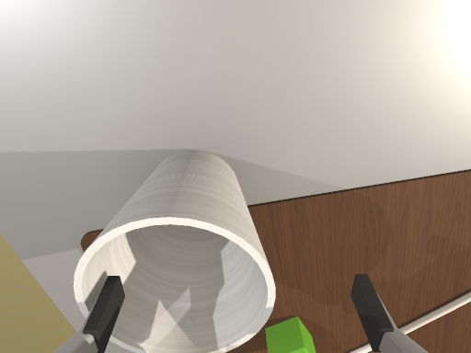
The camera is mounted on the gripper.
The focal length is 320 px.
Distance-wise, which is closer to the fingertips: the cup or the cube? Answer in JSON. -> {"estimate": "cup"}
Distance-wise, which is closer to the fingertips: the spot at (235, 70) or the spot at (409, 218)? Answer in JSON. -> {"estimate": "spot at (235, 70)"}
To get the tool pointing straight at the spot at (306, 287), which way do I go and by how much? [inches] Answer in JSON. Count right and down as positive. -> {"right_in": 2.1, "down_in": 3.3}
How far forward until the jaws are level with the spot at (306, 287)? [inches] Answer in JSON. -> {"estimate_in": 2.8}
